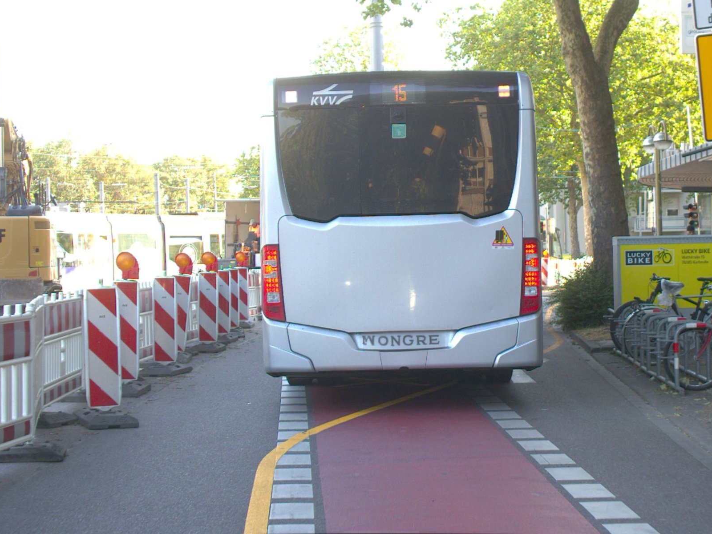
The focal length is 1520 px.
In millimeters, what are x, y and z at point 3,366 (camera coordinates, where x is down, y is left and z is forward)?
(658, 2359, 10245)

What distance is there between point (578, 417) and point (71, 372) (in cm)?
462

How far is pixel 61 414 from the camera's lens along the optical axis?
521 inches

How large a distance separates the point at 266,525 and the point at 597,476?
2.67 m

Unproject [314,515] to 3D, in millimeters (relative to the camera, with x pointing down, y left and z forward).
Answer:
(1395, 235, 8639)

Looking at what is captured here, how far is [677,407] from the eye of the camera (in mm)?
13841

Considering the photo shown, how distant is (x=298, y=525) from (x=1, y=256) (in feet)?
80.2

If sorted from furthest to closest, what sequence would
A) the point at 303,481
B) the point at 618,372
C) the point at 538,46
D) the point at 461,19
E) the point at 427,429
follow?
the point at 461,19
the point at 538,46
the point at 618,372
the point at 427,429
the point at 303,481

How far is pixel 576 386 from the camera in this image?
16304 mm

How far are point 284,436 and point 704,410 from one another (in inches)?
148

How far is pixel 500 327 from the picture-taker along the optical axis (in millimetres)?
13072

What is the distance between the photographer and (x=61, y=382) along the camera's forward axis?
13.4m

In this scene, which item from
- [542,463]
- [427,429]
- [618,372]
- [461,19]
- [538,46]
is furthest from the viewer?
[461,19]

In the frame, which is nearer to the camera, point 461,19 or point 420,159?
point 420,159

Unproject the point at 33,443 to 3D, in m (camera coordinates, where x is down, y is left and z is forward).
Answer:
(1.24, 2.27, 10.79)

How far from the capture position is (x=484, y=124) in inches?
515

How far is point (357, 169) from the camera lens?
13.1 metres

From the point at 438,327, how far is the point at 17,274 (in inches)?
794

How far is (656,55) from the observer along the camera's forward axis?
60615mm

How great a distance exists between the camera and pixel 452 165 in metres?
13.1

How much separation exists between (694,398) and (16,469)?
6966 millimetres

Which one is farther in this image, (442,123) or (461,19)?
(461,19)

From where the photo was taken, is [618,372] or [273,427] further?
[618,372]
